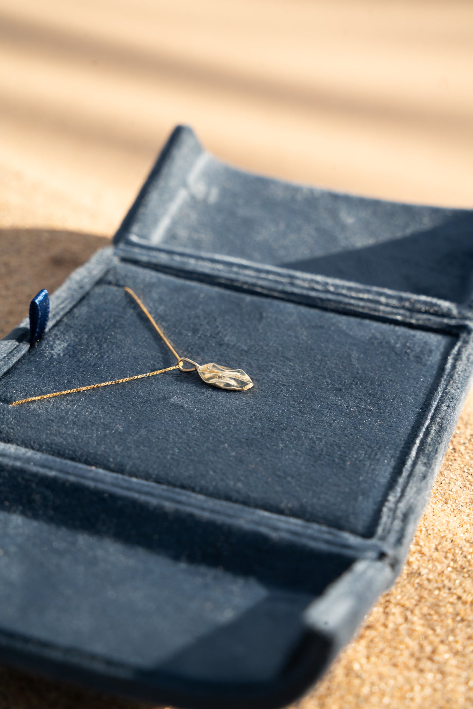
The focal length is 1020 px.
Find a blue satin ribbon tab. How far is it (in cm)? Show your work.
Location: (38, 316)
Edges: (32, 346), (43, 288)
Span in pixels = sqrt((43 - 32)^2 + (346 - 288)^2) = 59 px
Real span: about 1.3 cm
Depth = focal length * real span / span in pixels = 1020 * 1.3 / 59 = 22.5 cm
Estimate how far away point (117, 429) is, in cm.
20.5
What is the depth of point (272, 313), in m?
0.24
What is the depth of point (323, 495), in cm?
19.2
